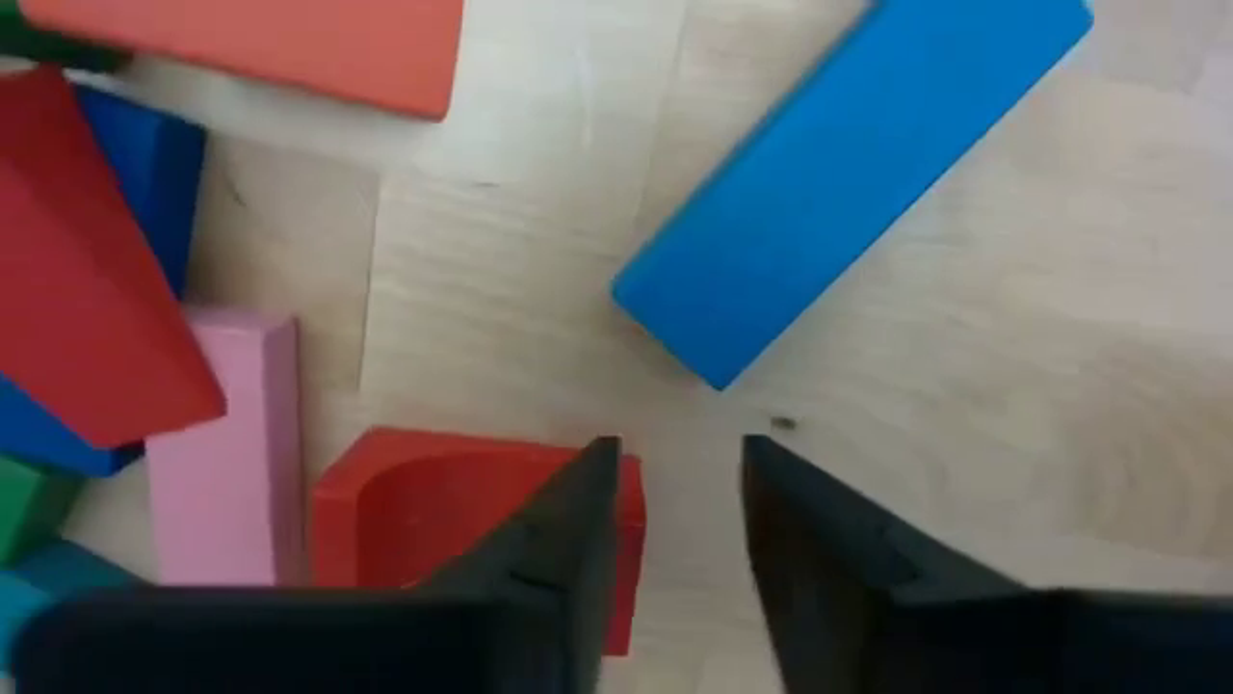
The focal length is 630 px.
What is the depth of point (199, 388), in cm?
11.5
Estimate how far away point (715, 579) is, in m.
0.151
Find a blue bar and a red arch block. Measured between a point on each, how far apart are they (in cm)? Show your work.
Blue bar: at (848, 174), depth ≈ 11.1 cm
Red arch block: at (444, 511), depth ≈ 12.4 cm
Offset in the image plane ≈ 9.9 cm
Depth offset = 12.4 − 11.1 = 1.3 cm
Distance = √(offset in the image plane² + depth offset²) = √(9.9² + 1.3²) = 10.0 cm
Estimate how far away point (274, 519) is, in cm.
13.0
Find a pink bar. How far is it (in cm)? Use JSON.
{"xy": [224, 453], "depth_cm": 12.5}
